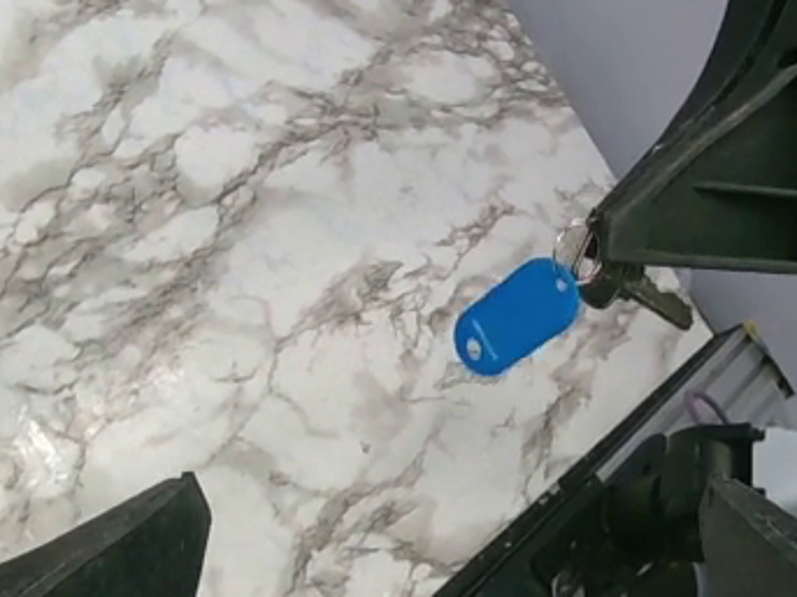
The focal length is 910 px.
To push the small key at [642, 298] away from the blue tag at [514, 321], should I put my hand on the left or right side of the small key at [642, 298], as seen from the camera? left
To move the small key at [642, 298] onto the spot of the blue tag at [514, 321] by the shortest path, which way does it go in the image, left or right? left
